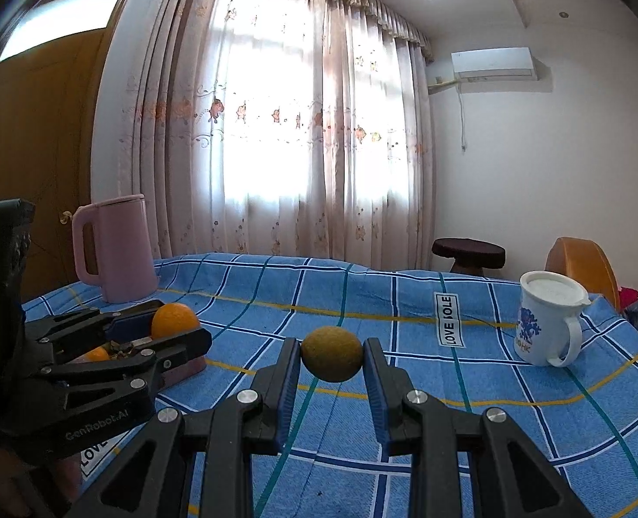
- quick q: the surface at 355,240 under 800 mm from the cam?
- No
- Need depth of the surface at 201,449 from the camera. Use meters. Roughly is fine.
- 0.06 m
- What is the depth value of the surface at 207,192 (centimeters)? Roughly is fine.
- 112 cm
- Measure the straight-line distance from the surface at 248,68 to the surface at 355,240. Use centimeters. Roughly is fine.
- 126 cm
